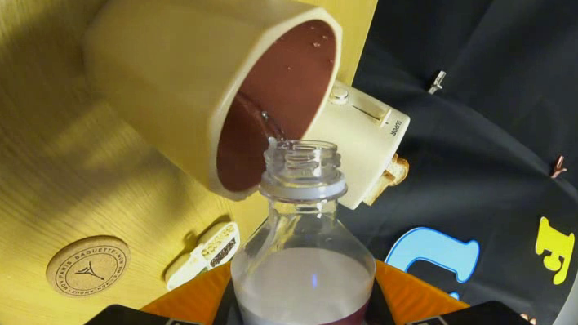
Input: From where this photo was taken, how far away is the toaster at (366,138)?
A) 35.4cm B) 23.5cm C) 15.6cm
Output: A)
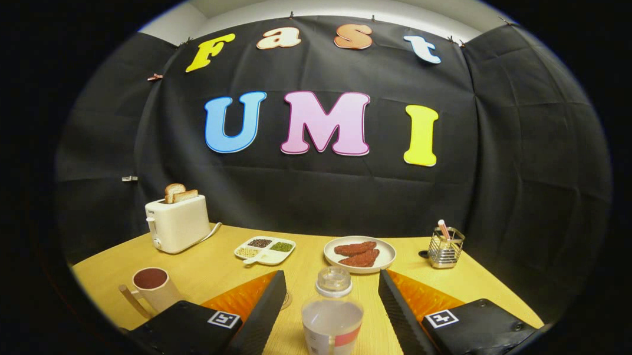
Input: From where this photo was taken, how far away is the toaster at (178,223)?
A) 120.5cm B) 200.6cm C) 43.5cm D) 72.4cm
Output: C)
